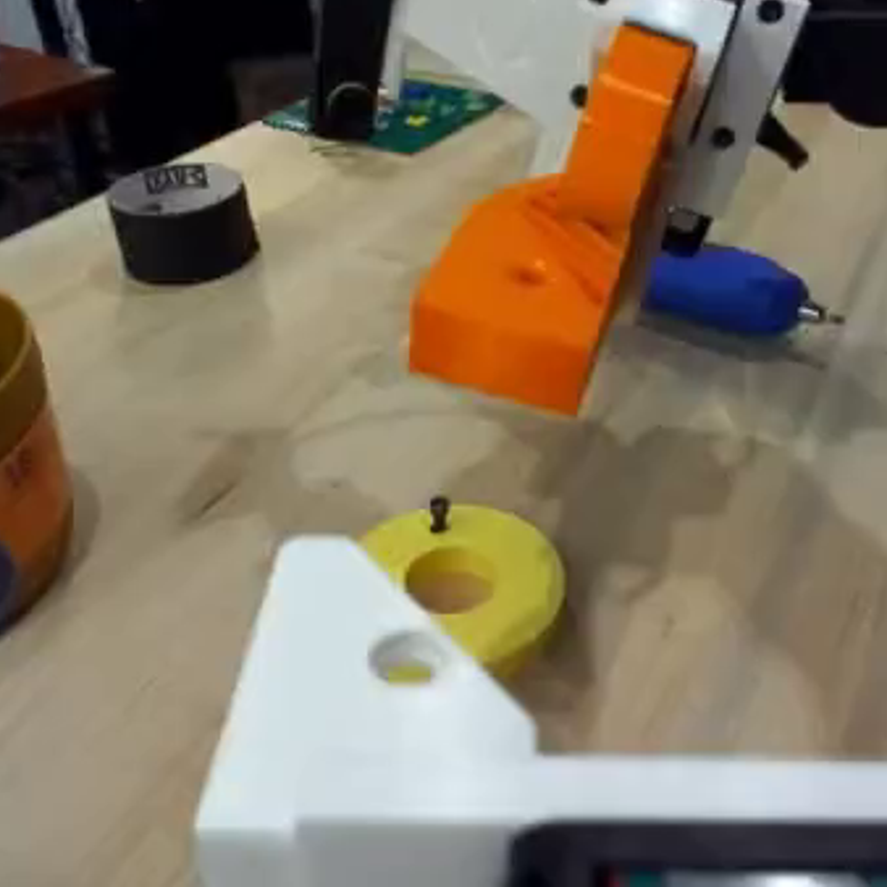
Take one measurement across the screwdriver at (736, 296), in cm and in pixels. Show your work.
True size ≈ 4.5 cm
Edges: (727, 331), (749, 253)
Apparent size = √((749 - 727)² + (331 - 253)²) = 81 px
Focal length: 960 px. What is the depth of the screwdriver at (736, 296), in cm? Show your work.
Depth = focal length · true size / apparent size = 960 · 4.5 / 81 = 53.3 cm
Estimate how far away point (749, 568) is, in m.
0.403
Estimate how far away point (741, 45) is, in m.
0.291
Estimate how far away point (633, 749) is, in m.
0.332
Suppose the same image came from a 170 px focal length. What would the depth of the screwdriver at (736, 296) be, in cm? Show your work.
Depth = focal length · true size / apparent size = 170 · 4.5 / 81 = 9.4 cm
